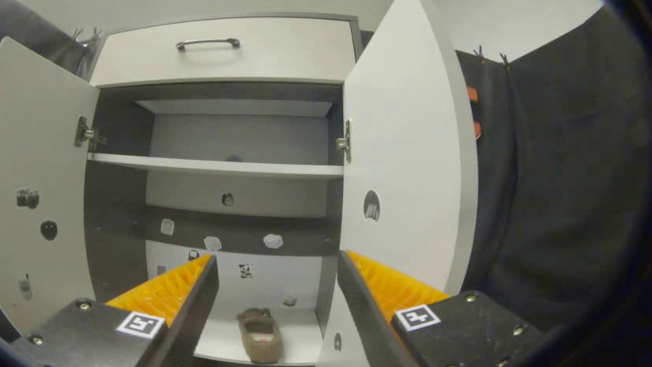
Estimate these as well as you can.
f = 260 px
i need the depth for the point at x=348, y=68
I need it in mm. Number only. 374
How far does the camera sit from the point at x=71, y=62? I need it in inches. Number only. 21.0
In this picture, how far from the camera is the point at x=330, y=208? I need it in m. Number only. 0.590
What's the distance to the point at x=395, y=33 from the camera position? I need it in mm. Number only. 187
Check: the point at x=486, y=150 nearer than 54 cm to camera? no
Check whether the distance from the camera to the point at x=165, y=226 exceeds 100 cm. no
